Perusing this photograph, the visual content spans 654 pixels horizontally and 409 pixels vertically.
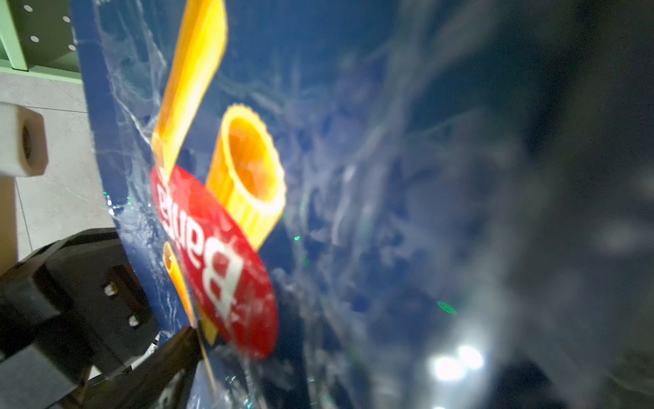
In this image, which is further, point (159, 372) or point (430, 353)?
point (159, 372)

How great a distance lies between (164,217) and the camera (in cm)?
8.3

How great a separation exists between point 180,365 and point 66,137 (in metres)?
0.72

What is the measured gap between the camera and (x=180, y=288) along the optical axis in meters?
0.09

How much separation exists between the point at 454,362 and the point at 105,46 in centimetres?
11.2

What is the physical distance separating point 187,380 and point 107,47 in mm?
106

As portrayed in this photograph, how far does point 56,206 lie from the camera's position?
523 millimetres

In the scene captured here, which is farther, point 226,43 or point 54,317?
point 54,317

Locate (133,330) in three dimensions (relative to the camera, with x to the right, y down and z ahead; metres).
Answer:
(-0.091, 0.059, 0.115)

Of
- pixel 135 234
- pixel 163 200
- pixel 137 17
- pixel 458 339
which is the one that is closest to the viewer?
pixel 458 339

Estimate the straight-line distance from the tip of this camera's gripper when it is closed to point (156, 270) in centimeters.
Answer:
7.3

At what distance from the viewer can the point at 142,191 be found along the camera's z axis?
8.8 centimetres

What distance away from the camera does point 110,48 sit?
6.7 centimetres

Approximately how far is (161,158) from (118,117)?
27 mm

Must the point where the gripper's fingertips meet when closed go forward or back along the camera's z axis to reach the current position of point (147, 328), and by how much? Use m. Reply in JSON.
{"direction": "forward", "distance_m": 0.023}

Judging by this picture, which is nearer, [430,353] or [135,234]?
[430,353]

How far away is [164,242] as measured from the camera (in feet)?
0.30

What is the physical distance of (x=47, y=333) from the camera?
9.3 cm

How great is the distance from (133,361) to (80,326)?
3.4 centimetres

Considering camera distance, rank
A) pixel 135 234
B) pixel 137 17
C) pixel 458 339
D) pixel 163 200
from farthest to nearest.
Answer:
pixel 135 234 → pixel 163 200 → pixel 137 17 → pixel 458 339

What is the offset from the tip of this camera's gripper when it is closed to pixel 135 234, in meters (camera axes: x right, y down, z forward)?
(-0.079, -0.039, 0.004)

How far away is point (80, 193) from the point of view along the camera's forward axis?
54.8 centimetres

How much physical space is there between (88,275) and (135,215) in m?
0.04

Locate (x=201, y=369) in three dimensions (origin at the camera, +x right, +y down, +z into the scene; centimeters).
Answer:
(-4.8, 6.5, 9.7)

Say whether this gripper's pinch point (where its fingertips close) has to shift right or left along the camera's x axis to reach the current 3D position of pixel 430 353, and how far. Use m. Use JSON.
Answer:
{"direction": "right", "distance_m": 0.019}

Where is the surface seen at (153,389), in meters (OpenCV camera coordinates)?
(-0.047, 0.050, 0.067)

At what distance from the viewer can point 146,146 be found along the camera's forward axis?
7.4 centimetres
